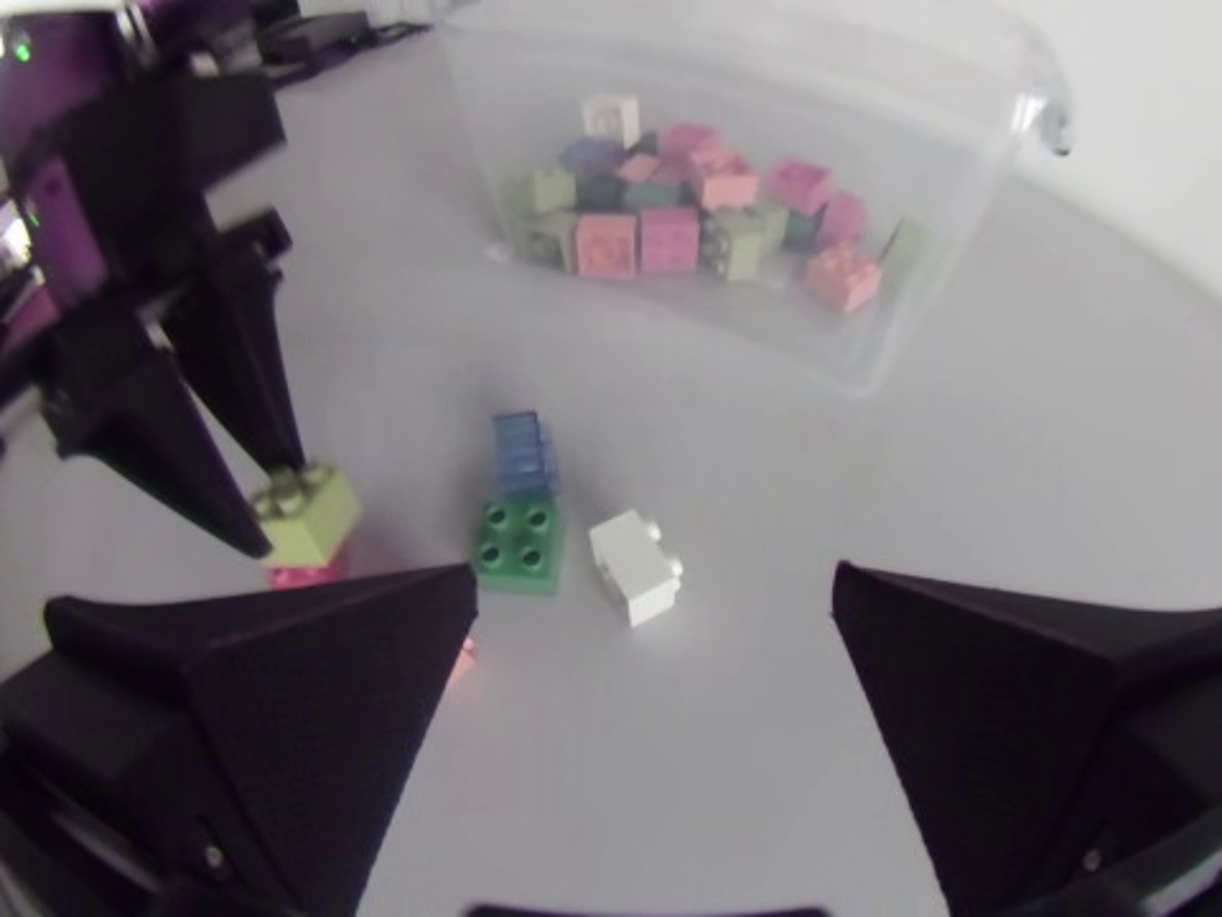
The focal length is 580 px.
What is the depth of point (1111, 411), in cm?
28.2
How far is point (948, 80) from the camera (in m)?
0.13
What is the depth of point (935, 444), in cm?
26.7
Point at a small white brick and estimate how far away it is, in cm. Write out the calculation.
Pixel: (642, 566)
Edges: (607, 582), (662, 550)
Apparent size = √((662 − 607)² + (582 − 550)²) = 64 px
True size ≈ 2.3 cm
Distance = focal length × true size ÷ apparent size = 580 × 2.3 ÷ 64 = 20.8 cm
